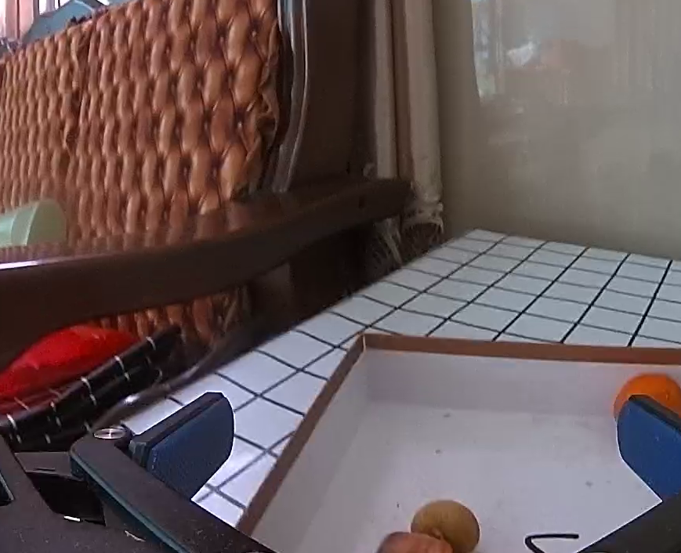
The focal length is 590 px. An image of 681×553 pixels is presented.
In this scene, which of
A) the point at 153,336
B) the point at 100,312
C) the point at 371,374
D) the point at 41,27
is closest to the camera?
the point at 371,374

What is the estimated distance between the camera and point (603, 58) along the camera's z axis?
0.552 meters

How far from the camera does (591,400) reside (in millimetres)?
300

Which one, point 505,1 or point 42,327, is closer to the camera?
point 42,327

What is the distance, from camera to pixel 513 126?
64.5 centimetres

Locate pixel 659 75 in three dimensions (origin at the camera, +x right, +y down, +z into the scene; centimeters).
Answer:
(32.6, -21.1, 51.9)

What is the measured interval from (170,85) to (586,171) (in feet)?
1.702

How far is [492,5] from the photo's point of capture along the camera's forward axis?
61.3cm

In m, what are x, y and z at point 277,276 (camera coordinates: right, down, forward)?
(-0.065, 0.001, 0.597)

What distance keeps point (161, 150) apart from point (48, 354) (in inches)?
11.60

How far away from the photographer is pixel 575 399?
0.994ft

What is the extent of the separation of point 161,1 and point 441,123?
42.4 centimetres

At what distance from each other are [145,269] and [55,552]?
37.4 centimetres

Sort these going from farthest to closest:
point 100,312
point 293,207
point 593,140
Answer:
point 593,140, point 293,207, point 100,312

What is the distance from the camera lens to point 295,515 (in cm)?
23.8

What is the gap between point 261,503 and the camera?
0.700 feet

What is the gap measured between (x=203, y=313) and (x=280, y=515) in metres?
0.453

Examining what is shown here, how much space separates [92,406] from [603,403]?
0.481m

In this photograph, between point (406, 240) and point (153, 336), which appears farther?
point (406, 240)

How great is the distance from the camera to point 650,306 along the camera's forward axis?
1.441ft

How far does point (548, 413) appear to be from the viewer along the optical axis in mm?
310

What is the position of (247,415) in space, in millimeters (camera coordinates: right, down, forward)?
(-58, 84, 348)

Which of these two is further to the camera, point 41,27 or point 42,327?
point 41,27
